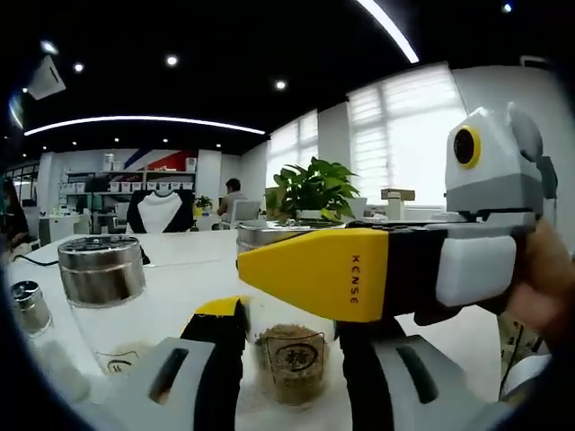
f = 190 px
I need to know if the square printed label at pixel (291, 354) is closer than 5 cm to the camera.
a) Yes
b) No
b)
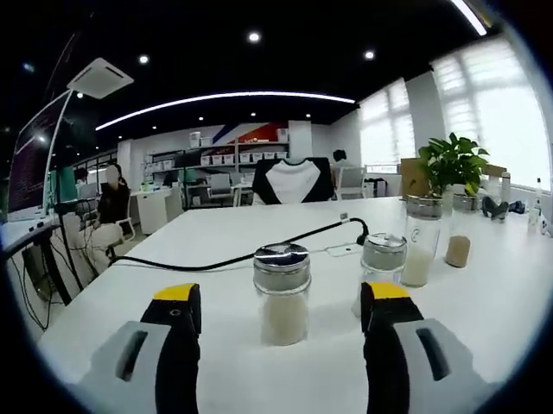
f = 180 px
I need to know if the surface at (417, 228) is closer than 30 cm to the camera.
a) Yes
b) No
a)
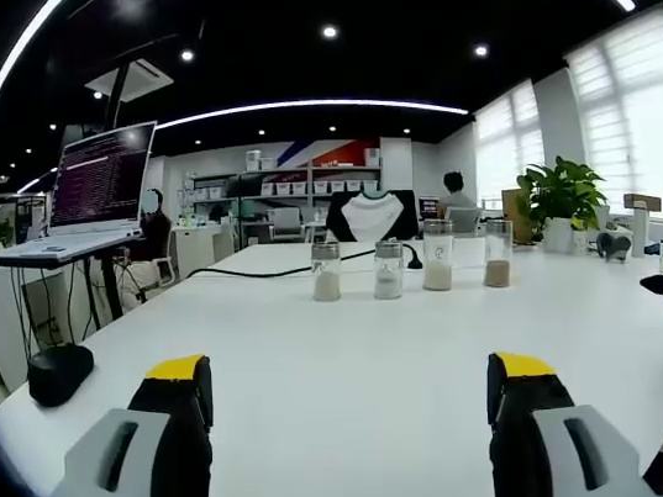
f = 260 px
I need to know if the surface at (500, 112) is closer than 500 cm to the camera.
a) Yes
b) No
a)
